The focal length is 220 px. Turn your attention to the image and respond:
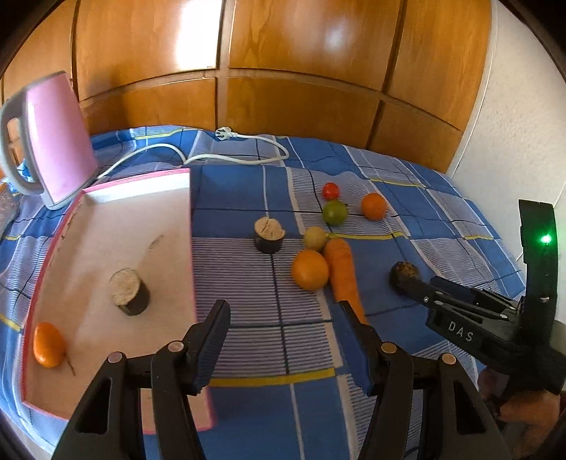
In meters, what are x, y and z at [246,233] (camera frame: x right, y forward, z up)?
(-0.039, 0.247, 0.015)

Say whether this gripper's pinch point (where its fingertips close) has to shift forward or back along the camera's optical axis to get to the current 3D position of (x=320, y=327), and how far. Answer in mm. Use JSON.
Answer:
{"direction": "forward", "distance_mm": 46}

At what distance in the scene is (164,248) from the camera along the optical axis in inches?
8.20

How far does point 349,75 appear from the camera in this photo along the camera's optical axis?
36.5 cm

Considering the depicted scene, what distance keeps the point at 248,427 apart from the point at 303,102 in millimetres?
548

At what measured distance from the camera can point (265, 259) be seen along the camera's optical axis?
0.735 ft

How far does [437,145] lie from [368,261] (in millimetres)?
599

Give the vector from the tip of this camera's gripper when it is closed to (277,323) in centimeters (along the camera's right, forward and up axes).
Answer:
(-0.3, 4.5, -3.0)

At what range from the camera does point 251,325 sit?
0.171 meters

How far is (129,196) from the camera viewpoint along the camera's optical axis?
10.05 inches

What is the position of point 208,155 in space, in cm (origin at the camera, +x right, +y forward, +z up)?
(-11.2, 30.1, 14.1)

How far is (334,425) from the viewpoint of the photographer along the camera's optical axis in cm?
11.8

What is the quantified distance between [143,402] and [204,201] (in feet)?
0.805

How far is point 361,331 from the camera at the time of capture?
84mm

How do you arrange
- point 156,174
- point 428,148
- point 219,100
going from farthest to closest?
1. point 428,148
2. point 219,100
3. point 156,174

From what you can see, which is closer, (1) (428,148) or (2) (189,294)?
(2) (189,294)

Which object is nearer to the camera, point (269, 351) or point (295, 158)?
point (269, 351)

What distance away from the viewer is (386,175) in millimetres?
413

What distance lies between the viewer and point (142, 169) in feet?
0.939

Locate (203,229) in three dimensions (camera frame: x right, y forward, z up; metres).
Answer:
(-0.090, 0.241, 0.020)

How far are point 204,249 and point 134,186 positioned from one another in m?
0.160

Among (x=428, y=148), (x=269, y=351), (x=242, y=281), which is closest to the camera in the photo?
(x=269, y=351)

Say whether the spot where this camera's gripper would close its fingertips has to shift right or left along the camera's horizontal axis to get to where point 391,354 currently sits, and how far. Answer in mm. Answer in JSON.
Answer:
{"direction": "right", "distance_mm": 42}

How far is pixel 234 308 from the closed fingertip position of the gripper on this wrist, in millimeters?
66

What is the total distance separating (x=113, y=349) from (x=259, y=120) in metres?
0.490

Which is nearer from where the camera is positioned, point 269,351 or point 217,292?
point 269,351

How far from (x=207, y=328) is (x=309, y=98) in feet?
1.631
